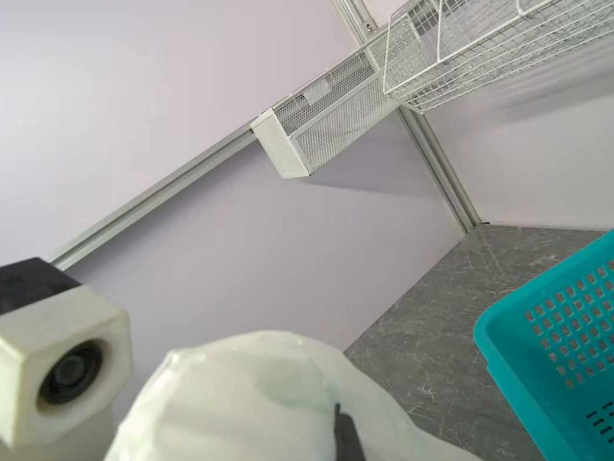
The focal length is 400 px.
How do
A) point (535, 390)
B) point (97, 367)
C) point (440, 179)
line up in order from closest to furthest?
1. point (97, 367)
2. point (535, 390)
3. point (440, 179)

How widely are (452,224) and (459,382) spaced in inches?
15.32

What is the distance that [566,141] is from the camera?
1.752ft

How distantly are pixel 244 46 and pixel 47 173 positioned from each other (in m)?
0.351

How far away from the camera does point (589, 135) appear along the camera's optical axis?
0.500 metres

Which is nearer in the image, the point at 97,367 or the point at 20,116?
the point at 97,367

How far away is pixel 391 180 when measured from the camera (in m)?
0.767

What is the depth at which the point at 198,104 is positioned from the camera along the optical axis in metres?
0.649

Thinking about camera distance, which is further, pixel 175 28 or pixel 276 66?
pixel 276 66

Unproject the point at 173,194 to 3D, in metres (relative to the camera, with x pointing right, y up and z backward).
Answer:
(-0.205, 0.055, -0.628)

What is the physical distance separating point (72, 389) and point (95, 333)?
18mm

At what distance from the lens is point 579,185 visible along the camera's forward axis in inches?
21.73

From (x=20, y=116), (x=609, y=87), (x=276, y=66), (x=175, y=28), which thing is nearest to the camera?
(x=609, y=87)

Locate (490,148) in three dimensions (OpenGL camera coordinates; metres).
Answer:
(0.317, 0.133, -0.662)

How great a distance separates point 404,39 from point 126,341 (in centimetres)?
57.8

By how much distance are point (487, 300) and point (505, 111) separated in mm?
273

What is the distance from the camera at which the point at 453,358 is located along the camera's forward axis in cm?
51.9

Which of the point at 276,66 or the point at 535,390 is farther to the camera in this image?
the point at 276,66

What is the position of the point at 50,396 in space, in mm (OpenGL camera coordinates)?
(-70, -43, -116)

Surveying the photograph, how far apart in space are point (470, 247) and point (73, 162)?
663mm

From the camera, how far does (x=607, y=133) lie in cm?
47.9

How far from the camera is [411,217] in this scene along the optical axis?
777 mm

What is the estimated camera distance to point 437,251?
0.792m
